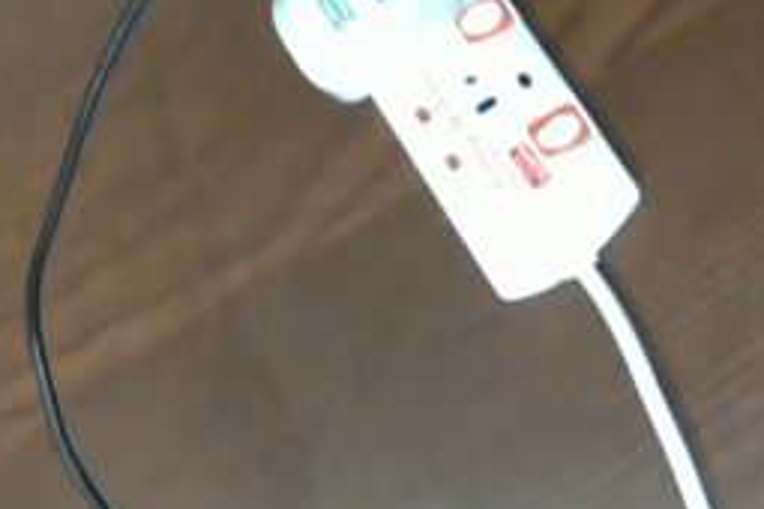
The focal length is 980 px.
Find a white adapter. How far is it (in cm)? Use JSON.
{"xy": [408, 34], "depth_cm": 36.1}
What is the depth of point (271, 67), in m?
0.433
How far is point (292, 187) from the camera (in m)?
0.426
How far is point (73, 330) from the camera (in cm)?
45.5
